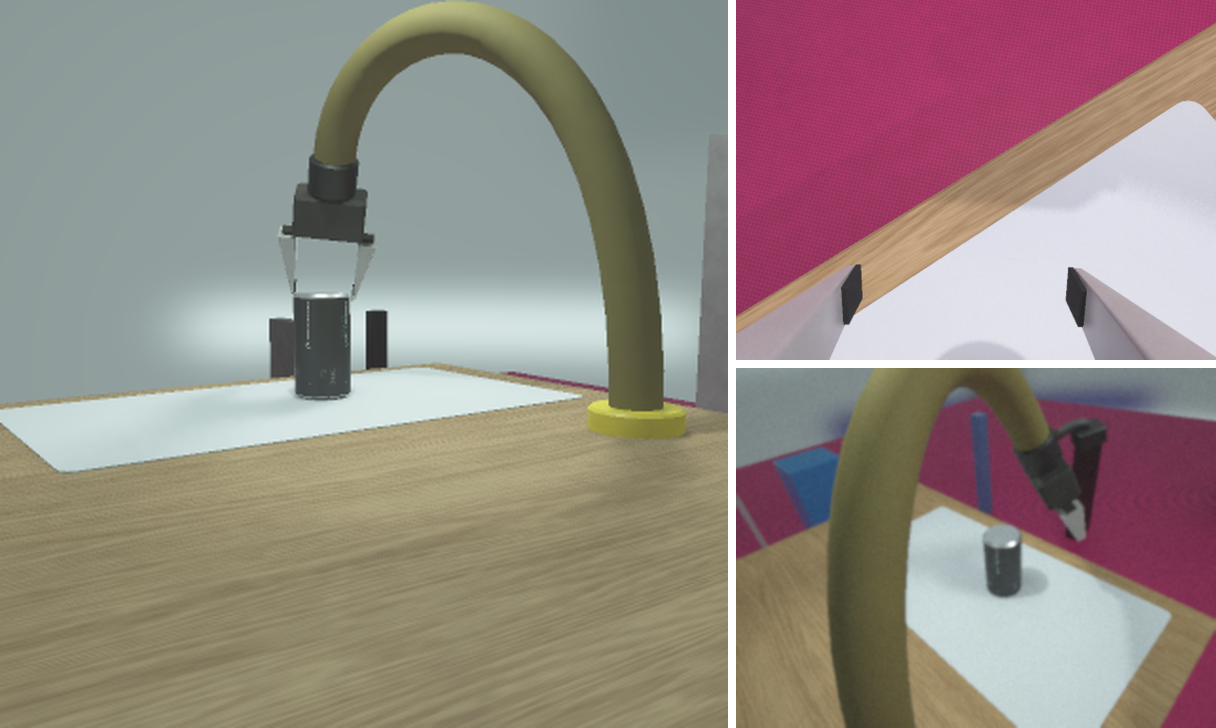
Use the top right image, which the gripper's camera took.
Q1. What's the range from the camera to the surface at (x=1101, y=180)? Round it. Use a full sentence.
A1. Looking through the camera, the surface at (x=1101, y=180) is about 10 in away.

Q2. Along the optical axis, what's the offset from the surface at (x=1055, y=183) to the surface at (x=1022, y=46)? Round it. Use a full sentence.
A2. The surface at (x=1022, y=46) is more remote from the camera than the surface at (x=1055, y=183) by 39 in.

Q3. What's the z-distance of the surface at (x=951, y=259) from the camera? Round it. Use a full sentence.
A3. Seen from the camera, the surface at (x=951, y=259) lies at a depth of 10 in.

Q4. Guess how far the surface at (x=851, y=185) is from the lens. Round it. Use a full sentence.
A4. Looking through the camera, the surface at (x=851, y=185) is about 47 in away.

